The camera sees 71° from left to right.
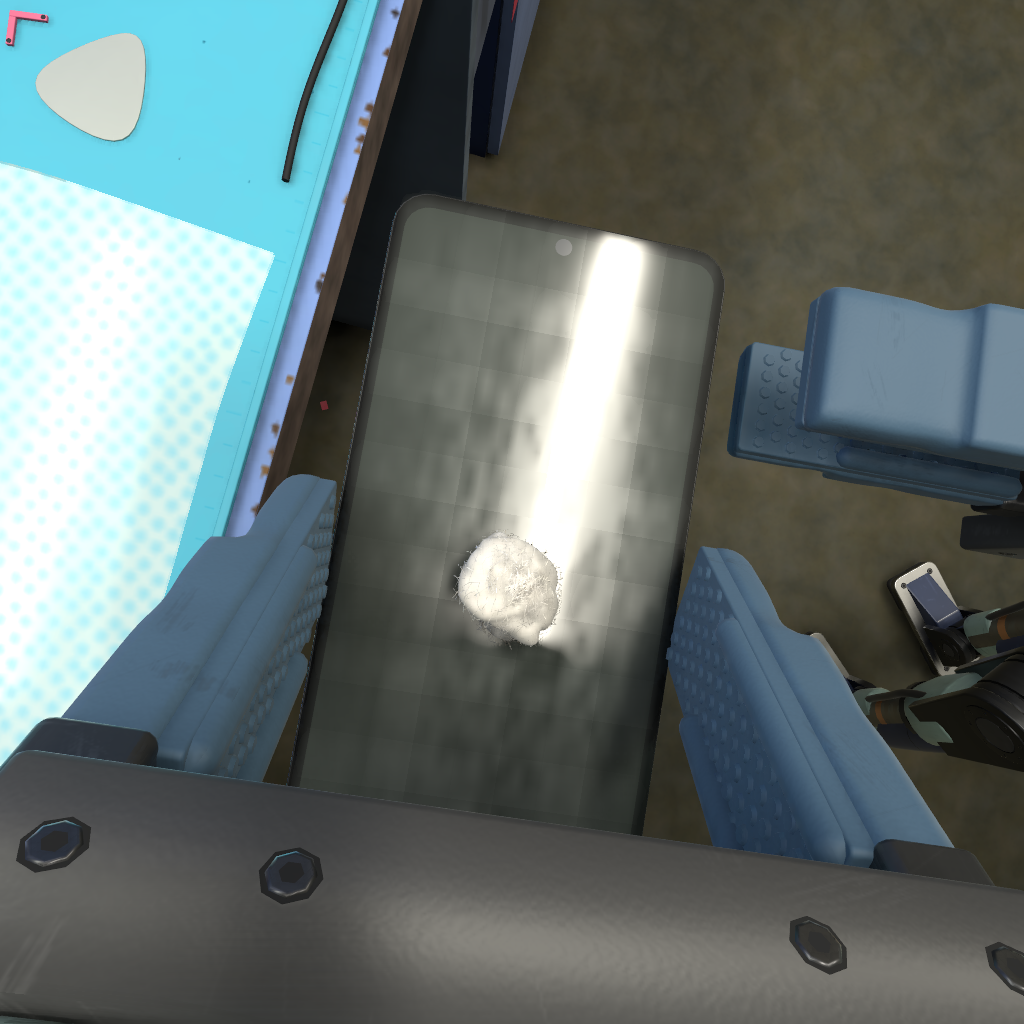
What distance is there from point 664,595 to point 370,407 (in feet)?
0.248

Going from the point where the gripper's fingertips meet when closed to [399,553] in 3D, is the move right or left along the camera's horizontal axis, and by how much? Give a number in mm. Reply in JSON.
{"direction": "left", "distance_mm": 23}

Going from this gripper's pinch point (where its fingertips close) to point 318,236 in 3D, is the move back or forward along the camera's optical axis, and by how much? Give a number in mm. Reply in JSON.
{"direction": "forward", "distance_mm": 77}

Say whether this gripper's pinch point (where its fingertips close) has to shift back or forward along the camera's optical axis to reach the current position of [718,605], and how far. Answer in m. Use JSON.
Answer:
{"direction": "back", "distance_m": 0.018}

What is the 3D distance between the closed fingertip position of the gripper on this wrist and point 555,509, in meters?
0.017

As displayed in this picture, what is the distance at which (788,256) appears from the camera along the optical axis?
108.0cm

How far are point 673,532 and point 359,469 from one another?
0.070 metres

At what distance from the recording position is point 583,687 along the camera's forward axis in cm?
15.5

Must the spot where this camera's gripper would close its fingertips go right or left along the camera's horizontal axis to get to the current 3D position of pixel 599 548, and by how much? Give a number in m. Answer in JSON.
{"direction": "right", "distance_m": 0.020}

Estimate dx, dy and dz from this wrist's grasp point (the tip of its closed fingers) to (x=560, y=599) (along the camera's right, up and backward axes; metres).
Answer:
(0.011, -0.006, -0.002)

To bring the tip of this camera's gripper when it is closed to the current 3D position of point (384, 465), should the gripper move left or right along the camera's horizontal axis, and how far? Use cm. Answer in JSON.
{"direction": "left", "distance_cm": 2.7}

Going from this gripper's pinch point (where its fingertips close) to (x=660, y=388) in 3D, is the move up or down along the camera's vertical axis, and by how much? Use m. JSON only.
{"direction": "up", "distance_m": 0.040}

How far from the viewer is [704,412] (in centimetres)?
16.1

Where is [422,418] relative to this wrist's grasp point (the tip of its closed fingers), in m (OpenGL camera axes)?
(-0.019, 0.033, -0.002)

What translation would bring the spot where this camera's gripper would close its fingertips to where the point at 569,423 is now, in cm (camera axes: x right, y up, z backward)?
(1.3, 3.2, -0.5)

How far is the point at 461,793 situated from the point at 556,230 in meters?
0.124

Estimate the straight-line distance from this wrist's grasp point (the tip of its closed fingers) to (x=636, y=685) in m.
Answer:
0.037

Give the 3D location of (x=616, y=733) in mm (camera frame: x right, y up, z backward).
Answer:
(23, -48, -155)

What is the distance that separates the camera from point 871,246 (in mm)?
1094

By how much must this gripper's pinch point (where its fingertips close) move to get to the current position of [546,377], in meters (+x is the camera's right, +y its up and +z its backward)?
(0.008, 0.042, -0.005)
